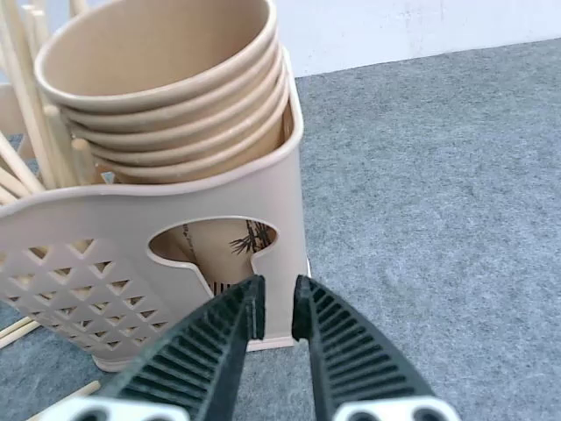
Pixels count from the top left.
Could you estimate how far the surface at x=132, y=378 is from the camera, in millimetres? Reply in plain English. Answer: The surface at x=132, y=378 has a depth from the camera of 81 mm.
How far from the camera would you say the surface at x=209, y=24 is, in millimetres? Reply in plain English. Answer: The distance from the camera to the surface at x=209, y=24 is 153 mm.
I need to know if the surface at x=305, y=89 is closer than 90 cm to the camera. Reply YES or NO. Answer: YES
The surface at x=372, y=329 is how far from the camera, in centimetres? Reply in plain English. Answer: The camera is separated from the surface at x=372, y=329 by 10.6 cm.
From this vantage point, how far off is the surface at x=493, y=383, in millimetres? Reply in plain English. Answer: From the viewpoint of this photo, the surface at x=493, y=383 is 218 mm away.
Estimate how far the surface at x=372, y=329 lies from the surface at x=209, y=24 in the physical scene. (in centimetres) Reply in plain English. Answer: The surface at x=209, y=24 and the surface at x=372, y=329 are 12.5 cm apart.
